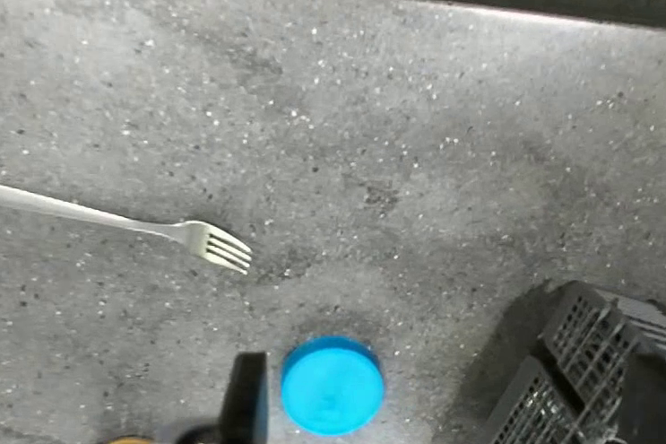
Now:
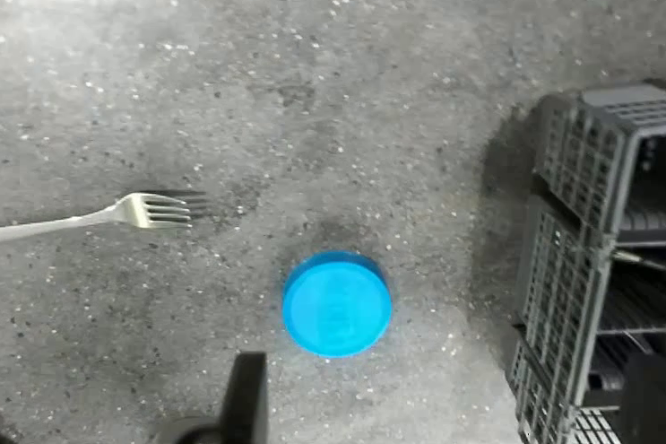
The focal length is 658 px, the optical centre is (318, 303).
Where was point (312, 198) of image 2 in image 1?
[353, 287]
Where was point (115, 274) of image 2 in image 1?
[145, 283]
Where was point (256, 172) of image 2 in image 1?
[316, 247]
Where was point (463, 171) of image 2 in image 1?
[485, 315]
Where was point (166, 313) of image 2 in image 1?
[174, 336]
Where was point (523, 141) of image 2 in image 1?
[541, 309]
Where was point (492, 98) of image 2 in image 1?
[532, 265]
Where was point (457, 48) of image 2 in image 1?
[524, 216]
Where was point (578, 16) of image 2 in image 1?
[623, 230]
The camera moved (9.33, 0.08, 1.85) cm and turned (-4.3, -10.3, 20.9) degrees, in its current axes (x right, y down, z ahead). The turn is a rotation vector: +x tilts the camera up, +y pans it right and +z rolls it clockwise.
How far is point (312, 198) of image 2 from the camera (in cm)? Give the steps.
Match in image 1: (353, 287)
Lens distortion: small
Without the rotation = (353, 287) rotated by (4.3, 10.3, -20.9) degrees = (454, 204)
Shift in x = 454 - 312 = 142 px
Pixels from centre = 454 - 318 = 136 px
Depth = (focal length · move right - pixels from centre · move ahead) / shift = (658 · 9.33 - 136 · 1.85) / 142 = (6139.14 - 251.6) / 142 = 5887.54 / 142 = 41.5 cm
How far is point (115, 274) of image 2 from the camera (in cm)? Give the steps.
Match in image 1: (145, 283)
Lens distortion: small
Without the rotation = (145, 283) rotated by (4.3, 10.3, -20.9) degrees = (260, 276)
Shift in x = 260 - 115 = 145 px
Pixels from centre = 260 - 318 = -58 px
Depth = (focal length · move right - pixels from centre · move ahead) / shift = (658 · 9.33 - (-58) · 1.85) / 145 = (6139.14 - (-107.3)) / 145 = 6246.44 / 145 = 43.1 cm
